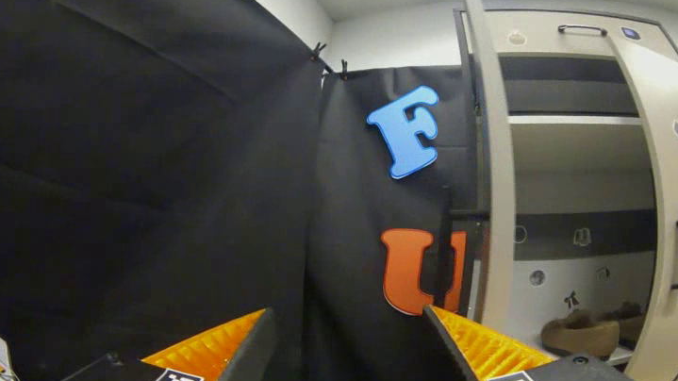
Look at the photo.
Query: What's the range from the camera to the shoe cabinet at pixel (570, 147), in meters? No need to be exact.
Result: Around 0.44 meters
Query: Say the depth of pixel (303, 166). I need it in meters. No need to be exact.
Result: Around 1.03 meters
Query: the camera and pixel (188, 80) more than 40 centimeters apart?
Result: Yep
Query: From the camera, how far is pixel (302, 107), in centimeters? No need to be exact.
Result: Around 103 centimeters
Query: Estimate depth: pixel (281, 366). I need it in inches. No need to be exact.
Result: Around 30 inches
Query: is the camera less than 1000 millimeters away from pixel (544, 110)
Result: Yep
